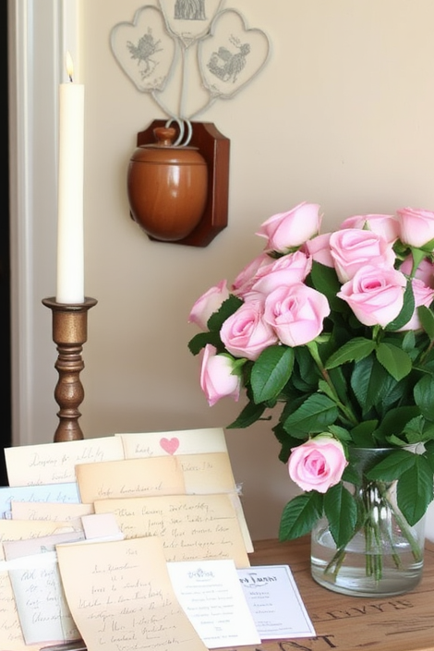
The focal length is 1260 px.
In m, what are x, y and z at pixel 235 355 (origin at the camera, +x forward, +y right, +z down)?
(1.43, 0.02, 0.03)

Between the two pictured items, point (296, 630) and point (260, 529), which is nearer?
point (296, 630)

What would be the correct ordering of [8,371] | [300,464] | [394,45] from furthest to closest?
[8,371] > [394,45] > [300,464]

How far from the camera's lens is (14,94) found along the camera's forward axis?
200 cm

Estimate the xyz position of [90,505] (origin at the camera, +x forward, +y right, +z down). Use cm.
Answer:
(139, -14, 20)

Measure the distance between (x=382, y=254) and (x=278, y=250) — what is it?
15 cm

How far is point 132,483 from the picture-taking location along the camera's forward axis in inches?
56.0

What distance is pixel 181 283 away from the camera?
1.90 metres

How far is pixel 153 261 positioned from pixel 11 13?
78 centimetres

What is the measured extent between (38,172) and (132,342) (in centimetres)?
31

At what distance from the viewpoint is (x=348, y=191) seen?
1738mm

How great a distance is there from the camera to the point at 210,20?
5.89ft

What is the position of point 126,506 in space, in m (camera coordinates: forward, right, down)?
(1.40, -0.10, 0.20)

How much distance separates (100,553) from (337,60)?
2.50ft

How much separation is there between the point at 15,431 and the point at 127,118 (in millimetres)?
690

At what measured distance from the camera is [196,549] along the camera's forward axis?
1.43m

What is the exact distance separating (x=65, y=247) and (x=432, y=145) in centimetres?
53

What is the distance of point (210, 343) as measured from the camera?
150cm

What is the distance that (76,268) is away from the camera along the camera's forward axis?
4.76ft

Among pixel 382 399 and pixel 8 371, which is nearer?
pixel 382 399

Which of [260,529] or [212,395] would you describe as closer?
[212,395]

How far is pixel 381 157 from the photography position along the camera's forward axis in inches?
67.2

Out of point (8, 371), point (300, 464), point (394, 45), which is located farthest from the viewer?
point (8, 371)
